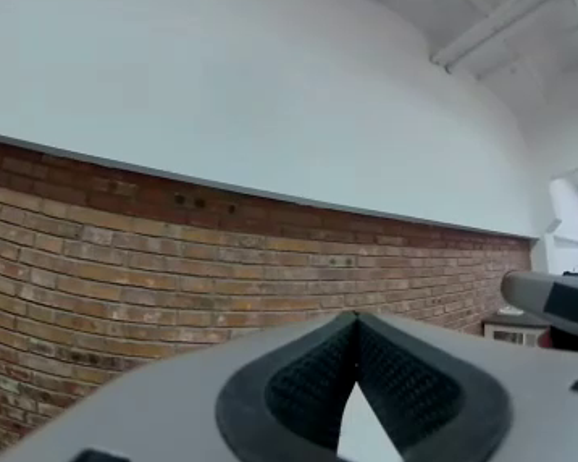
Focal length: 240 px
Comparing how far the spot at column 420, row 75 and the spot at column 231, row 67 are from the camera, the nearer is the spot at column 231, row 67.
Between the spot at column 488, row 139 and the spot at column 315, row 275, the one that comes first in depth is the spot at column 315, row 275.
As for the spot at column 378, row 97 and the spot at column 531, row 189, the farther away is the spot at column 531, row 189.
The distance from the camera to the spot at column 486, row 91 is 182 centimetres.
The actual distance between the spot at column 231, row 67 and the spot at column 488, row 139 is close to 218 centimetres.
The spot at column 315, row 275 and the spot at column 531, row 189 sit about 287 centimetres from each other.
